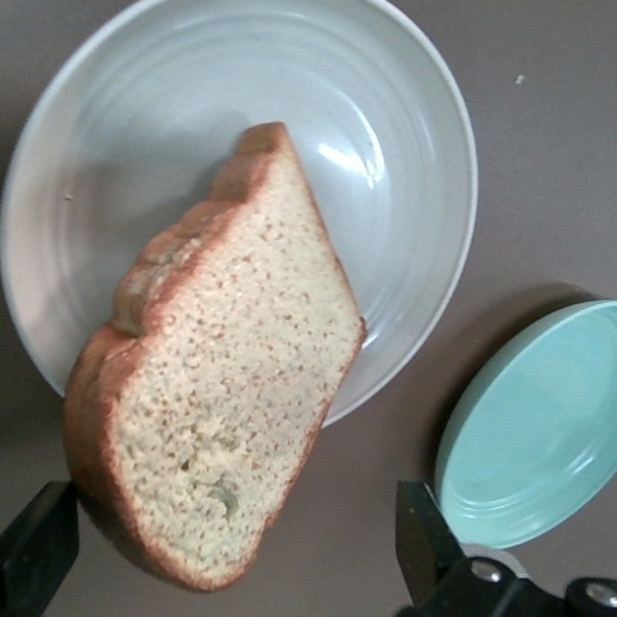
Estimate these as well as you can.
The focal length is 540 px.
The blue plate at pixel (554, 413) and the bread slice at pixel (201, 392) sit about 35cm from each other.
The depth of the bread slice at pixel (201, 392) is 15cm.
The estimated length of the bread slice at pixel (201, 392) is 12cm.
